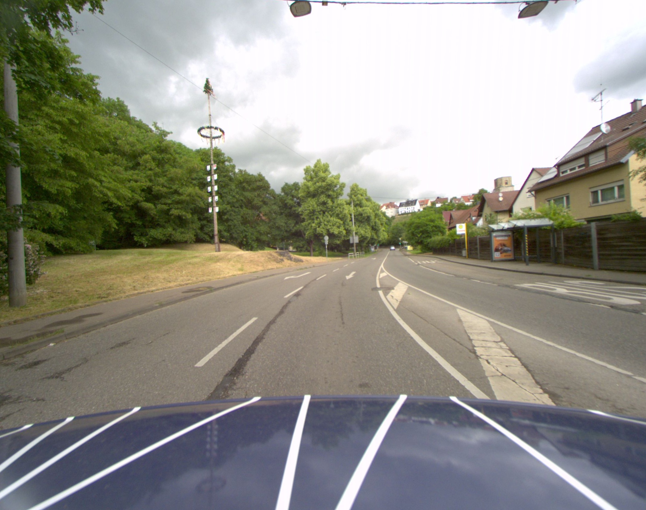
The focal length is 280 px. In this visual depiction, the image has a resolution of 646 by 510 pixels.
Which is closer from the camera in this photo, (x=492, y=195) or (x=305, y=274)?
(x=305, y=274)

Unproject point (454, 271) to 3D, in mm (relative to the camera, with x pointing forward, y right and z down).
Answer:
(18722, 8349, 1056)

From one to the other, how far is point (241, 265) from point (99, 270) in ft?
30.2

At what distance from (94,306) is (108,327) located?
304 centimetres

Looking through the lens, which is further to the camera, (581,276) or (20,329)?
(581,276)

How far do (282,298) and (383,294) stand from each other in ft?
11.8

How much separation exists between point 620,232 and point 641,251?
105 cm

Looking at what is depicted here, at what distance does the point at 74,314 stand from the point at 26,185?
44.9ft

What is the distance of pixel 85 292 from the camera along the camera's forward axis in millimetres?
9805

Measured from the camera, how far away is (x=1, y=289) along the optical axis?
753 cm

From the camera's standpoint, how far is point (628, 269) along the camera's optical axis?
38.4 ft

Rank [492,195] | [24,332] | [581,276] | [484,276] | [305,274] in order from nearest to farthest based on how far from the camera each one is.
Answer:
[24,332], [581,276], [484,276], [305,274], [492,195]

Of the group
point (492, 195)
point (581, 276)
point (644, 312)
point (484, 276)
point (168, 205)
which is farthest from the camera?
point (492, 195)

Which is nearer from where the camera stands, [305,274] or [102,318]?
[102,318]

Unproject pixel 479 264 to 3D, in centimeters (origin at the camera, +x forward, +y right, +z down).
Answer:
(2089, 1112, 68)

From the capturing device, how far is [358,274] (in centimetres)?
1865

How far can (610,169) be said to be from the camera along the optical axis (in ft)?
73.6

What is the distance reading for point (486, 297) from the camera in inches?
373

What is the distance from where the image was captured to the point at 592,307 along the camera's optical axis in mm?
7775

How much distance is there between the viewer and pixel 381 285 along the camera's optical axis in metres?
12.7

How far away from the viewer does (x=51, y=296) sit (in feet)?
29.7

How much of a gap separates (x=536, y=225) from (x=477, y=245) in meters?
7.91

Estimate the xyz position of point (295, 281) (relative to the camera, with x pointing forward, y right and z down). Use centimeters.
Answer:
(1553, -158, 145)
